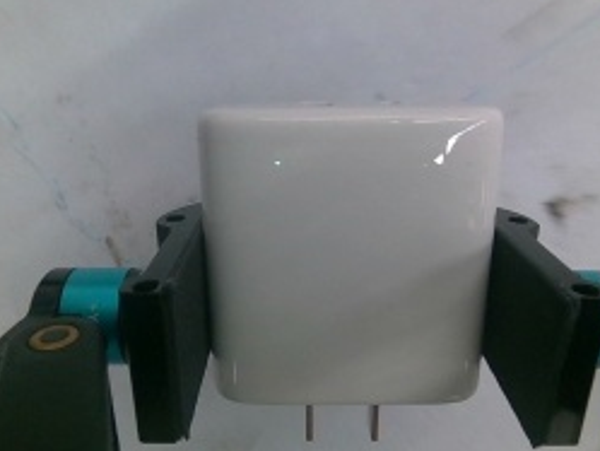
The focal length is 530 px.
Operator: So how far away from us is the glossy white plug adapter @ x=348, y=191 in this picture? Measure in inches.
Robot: I'd estimate 3.4 in.
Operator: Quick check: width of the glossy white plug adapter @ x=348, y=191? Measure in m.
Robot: Around 0.049 m across.
